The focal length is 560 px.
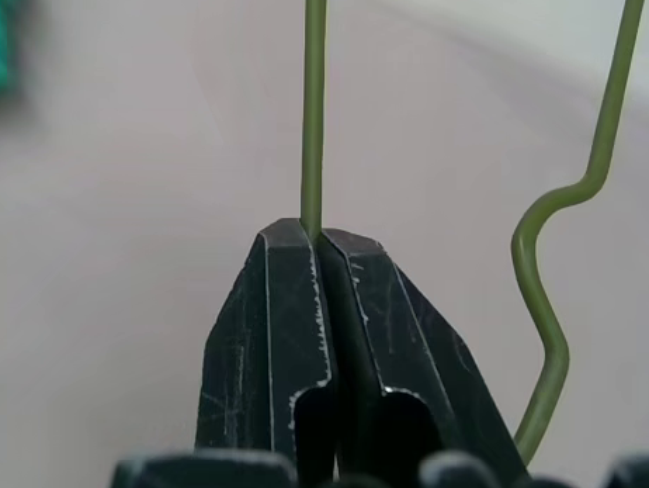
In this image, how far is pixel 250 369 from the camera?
0.206 ft

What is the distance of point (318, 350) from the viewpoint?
0.064 meters

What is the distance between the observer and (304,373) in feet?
0.201

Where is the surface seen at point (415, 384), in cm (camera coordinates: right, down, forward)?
(1.0, 1.5, 6.2)

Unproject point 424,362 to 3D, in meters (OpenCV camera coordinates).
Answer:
(0.011, 0.013, 0.065)

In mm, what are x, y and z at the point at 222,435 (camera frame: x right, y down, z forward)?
(-10, 19, 57)

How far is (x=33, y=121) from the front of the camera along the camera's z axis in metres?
0.149

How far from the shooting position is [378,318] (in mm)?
68

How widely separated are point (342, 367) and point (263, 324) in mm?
11

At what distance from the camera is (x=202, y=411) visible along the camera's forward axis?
0.060 metres

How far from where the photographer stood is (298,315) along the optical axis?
68 millimetres

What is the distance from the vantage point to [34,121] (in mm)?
149

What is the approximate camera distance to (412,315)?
0.070 meters
